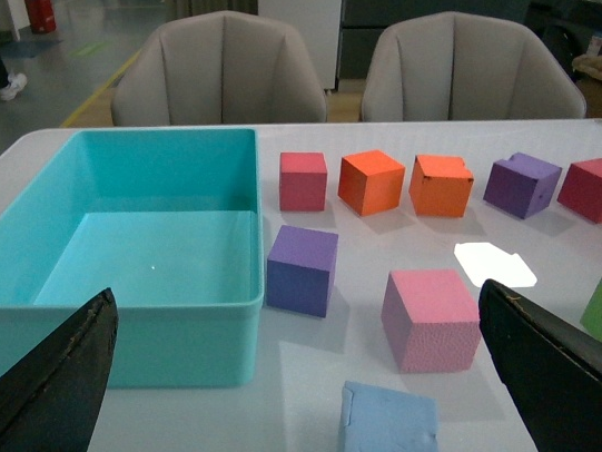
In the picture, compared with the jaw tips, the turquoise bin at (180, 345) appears lower.
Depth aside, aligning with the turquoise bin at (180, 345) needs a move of 56 mm left and 191 mm down.
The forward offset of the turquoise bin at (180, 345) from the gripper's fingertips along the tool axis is 147 mm.
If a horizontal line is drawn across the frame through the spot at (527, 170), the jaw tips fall below it.
